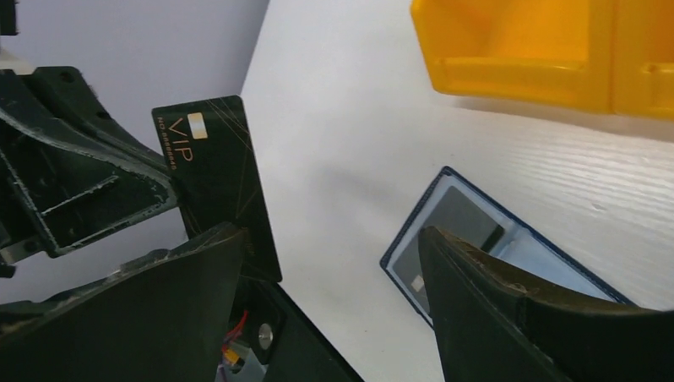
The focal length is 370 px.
Taking 50 millimetres as the threshold, is the spot at (455, 264) beyond it from the camera?
yes
Depth of the spot at (472, 62) from the viewer? Write numbers in words.
two hundred thirty-four millimetres
So how far away from us is the spot at (197, 61) in this picture? Write numbers in words.
six hundred thirty-five millimetres
whether the spot at (650, 24) is farther from the viewer than the spot at (355, 83)
no
From the spot at (472, 62), how far is the spot at (650, 24)? Write numbers in words.
ninety-five millimetres
Between the spot at (355, 83) and the spot at (455, 264), what's the distance? Write numbers in words.
three hundred twenty-six millimetres
